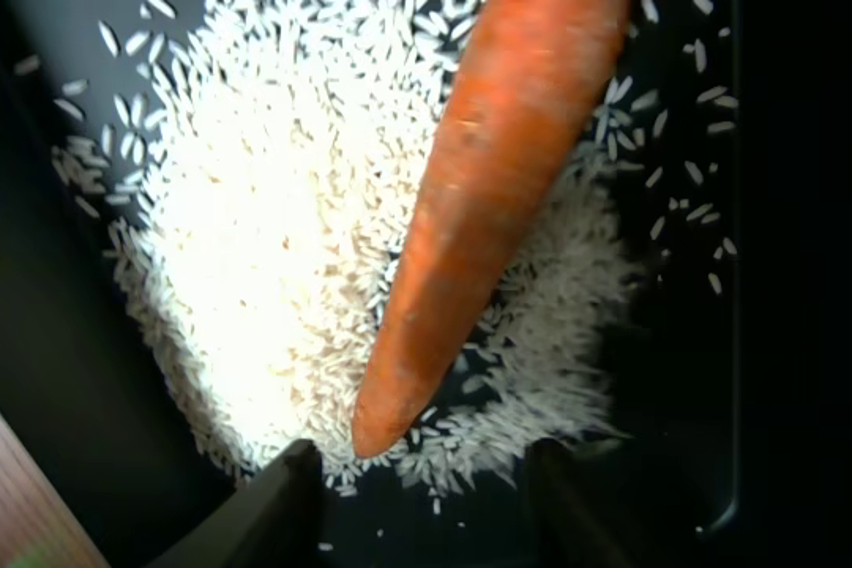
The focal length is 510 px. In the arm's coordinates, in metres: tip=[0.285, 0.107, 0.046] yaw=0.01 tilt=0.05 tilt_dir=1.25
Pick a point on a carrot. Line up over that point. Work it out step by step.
Carrot: at (535, 71)
Spot straight below the gripper: (413, 366)
Error right in the picture ~ 0.022 m
Error up in the picture ~ 0.068 m
Picture right, in the arm's axes = (cos(yaw), sin(yaw)) = (cos(0.01), sin(0.01)) = (1.000, 0.010)
Picture up, in the arm's axes = (-sin(yaw), cos(yaw)) = (-0.010, 1.000)
Move = error right * picture right + error up * picture up = 0.022 * (1.000, 0.010) + 0.068 * (-0.010, 1.000) = (0.021, 0.068) m
New position = tip + move = (0.285, 0.107) + (0.021, 0.068) = (0.306, 0.175) m
Length of the move = sqrt(0.021**2 + 0.068**2) = 0.071 m
Lined up to begin with (within 0.02 m)? 0.071 >= 0.02, so no
